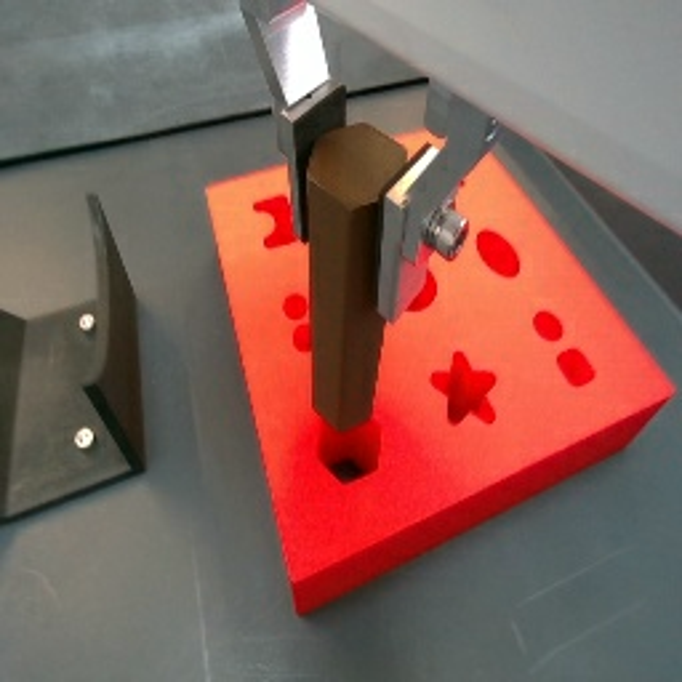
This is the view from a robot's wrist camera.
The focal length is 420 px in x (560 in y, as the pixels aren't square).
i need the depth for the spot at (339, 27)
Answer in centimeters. Roughly 45.9 cm.
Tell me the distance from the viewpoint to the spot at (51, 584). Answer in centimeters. Roughly 22.4 cm.
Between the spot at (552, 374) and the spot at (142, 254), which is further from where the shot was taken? The spot at (142, 254).
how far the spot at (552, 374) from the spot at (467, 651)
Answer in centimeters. Roughly 12.3 cm.
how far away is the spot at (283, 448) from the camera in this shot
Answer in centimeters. Roughly 21.2 cm.
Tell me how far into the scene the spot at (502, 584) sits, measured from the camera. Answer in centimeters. Roughly 22.9 cm.
